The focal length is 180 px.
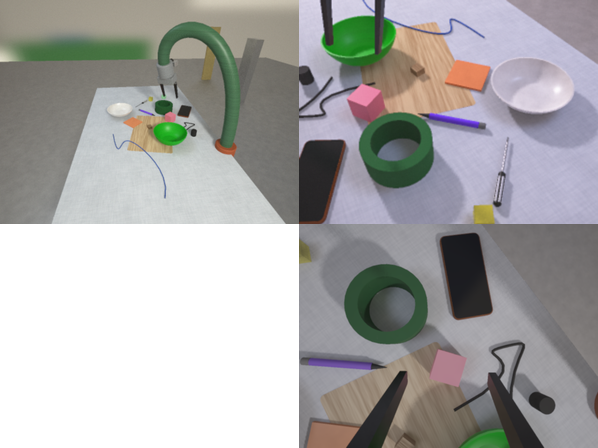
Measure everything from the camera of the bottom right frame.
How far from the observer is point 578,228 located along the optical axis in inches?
41.30

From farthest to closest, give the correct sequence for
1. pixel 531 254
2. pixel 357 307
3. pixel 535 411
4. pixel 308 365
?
pixel 531 254
pixel 535 411
pixel 308 365
pixel 357 307

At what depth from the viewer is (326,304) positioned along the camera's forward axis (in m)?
0.283

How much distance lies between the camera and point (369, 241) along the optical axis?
11.56 inches

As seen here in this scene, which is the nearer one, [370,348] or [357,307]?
[357,307]

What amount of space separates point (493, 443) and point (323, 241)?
0.423 m

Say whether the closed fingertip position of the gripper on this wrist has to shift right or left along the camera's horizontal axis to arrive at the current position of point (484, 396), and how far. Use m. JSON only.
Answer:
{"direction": "right", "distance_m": 0.060}

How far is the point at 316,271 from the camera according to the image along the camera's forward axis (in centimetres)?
28.3

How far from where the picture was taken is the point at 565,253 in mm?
1034

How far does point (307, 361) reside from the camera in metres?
0.266

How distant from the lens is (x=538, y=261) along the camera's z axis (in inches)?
39.99

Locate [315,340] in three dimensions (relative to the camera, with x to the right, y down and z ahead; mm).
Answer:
(-206, 8, 279)

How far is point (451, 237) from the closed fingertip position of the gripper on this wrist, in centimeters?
24.5

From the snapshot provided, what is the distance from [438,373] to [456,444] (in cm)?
13.2

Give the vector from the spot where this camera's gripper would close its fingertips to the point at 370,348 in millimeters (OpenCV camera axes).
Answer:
(-124, -16, 133)

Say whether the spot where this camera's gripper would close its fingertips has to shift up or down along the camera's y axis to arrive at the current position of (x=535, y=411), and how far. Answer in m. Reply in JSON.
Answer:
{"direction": "down", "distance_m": 0.093}

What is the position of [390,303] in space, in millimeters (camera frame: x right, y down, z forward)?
(-93, -53, 293)

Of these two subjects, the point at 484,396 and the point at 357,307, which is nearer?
the point at 357,307

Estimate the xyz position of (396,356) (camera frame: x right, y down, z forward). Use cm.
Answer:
(-8.3, 3.3, 29.0)

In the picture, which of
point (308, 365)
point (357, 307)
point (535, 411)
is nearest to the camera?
point (357, 307)

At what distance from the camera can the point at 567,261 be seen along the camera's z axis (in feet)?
3.391

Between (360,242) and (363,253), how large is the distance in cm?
1.7

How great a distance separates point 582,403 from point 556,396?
0.050 m

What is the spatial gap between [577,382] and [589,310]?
0.947 metres

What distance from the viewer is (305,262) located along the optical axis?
282mm

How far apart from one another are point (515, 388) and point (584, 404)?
130 mm
